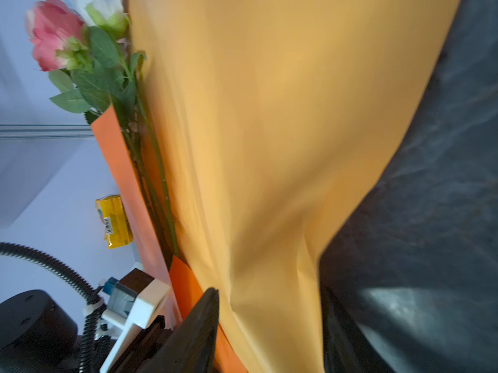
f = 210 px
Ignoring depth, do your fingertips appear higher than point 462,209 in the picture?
No.
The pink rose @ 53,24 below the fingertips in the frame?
No.
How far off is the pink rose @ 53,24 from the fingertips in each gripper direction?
264 mm to the left; 133 mm up; 259 mm forward.
